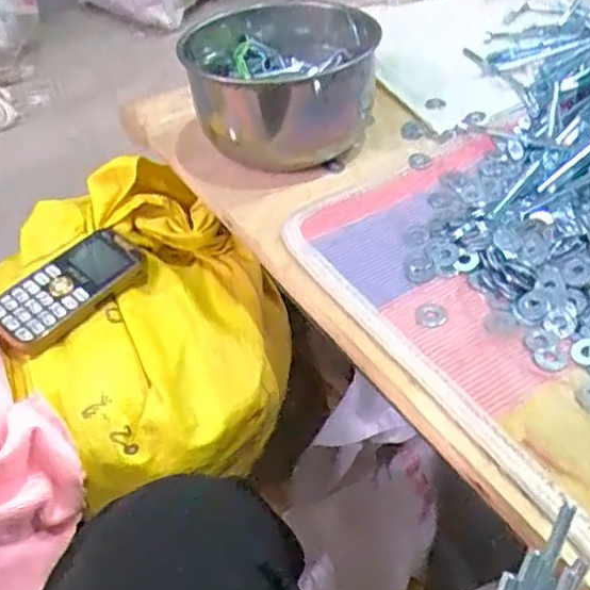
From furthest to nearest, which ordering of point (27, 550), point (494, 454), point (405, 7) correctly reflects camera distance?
1. point (405, 7)
2. point (27, 550)
3. point (494, 454)

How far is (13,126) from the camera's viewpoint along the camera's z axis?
164.4 centimetres

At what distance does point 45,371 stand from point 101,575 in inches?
7.54

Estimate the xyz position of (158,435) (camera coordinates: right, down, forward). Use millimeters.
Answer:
(-100, 103, 463)

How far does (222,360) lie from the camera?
0.507 metres

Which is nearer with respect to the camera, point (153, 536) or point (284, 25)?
point (153, 536)

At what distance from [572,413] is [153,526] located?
24.6 centimetres

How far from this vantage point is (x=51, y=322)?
1.613ft

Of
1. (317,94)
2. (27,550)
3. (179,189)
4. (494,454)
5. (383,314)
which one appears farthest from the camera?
(179,189)

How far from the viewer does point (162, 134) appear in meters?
0.631

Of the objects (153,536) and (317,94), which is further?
(317,94)

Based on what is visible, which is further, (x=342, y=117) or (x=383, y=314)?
(x=342, y=117)

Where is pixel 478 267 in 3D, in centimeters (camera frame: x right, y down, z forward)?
(12.4, -1.8, 42.2)

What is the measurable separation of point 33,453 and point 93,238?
18.7 centimetres

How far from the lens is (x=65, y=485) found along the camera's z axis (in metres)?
0.460

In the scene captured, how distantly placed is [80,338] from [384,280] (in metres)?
0.249

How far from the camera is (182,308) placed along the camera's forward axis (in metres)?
0.534

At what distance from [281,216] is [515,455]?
0.827 feet

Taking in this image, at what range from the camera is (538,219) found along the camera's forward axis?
441mm

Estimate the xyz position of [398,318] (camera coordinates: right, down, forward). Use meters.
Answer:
(0.066, 0.015, 0.400)

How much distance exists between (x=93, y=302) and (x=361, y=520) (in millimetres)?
331

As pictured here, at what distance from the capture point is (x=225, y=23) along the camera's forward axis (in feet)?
1.957

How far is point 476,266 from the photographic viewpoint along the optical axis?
0.423 m
